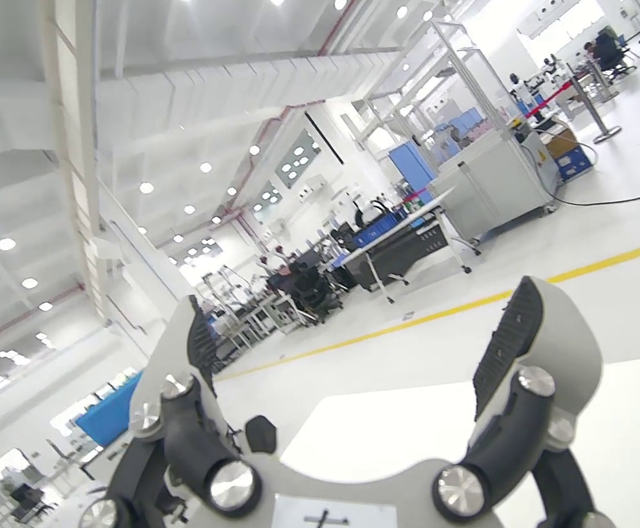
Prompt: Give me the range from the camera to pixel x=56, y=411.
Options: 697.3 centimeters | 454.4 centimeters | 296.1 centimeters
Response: 454.4 centimeters

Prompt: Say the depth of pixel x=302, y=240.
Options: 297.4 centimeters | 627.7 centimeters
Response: 627.7 centimeters

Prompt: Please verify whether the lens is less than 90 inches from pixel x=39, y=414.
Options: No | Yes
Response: No

